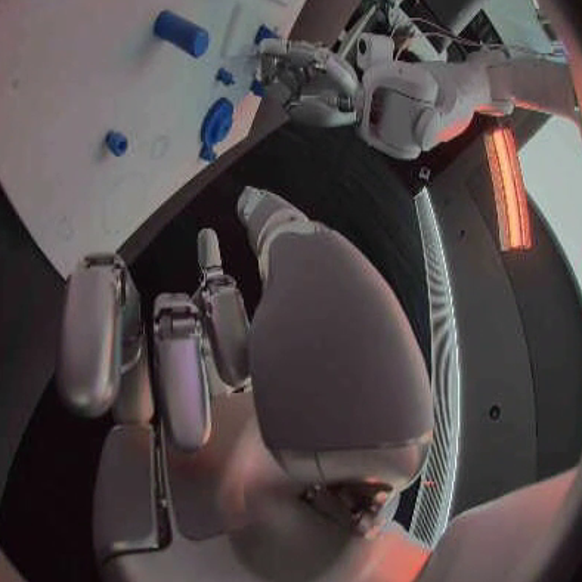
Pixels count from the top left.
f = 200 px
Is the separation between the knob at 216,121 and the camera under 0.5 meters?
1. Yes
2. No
1

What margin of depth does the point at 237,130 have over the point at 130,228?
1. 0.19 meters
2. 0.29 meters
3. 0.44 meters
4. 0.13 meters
4

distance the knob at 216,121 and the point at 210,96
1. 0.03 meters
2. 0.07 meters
1

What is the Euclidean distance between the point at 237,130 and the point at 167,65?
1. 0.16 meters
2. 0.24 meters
2

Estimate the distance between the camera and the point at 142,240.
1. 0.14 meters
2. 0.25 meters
2

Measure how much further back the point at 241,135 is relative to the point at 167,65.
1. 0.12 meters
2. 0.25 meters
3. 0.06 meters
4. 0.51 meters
2

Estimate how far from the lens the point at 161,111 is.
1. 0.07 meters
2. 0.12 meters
2

